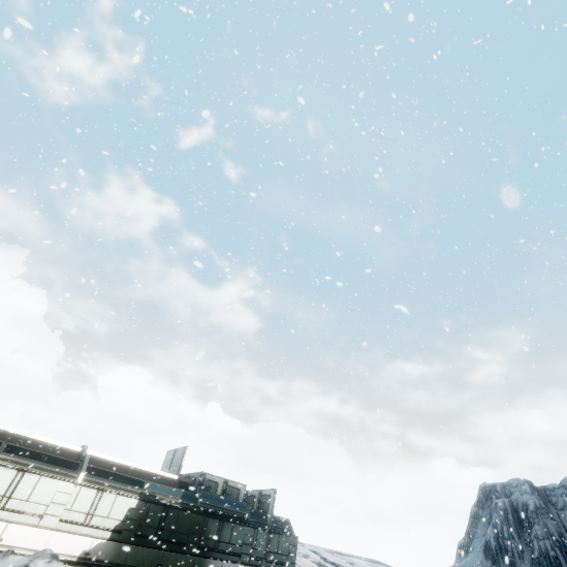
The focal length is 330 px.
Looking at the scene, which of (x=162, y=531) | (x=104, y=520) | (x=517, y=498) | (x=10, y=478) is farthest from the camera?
(x=517, y=498)

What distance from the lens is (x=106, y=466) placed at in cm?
2010

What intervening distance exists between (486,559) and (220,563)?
21.9 meters

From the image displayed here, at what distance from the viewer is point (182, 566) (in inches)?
724

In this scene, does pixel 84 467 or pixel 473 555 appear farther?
pixel 473 555

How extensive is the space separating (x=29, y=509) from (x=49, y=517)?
36.0 inches

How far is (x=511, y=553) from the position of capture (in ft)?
84.3

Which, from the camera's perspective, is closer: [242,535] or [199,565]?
[199,565]

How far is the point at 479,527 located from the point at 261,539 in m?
23.2

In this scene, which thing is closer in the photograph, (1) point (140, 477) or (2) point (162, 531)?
(2) point (162, 531)

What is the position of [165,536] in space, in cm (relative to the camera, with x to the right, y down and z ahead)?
(-603, 1317, 1846)

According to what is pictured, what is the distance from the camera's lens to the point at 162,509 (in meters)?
18.8

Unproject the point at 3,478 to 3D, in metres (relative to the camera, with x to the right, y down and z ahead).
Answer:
(-12.10, 8.44, 15.65)

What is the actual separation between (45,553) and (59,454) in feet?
19.2

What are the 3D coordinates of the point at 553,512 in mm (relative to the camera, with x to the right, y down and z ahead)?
(22661, 19031, 27411)

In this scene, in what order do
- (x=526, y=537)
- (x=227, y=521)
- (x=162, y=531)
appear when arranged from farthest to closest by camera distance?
(x=526, y=537)
(x=227, y=521)
(x=162, y=531)

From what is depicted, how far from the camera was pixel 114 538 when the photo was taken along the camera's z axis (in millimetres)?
17148

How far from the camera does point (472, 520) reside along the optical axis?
107ft

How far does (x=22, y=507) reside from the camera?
15659 mm

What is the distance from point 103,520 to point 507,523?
3020 centimetres

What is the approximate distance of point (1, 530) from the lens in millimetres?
15040

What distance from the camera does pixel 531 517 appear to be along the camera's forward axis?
26.8 metres

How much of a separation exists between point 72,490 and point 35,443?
3843 millimetres
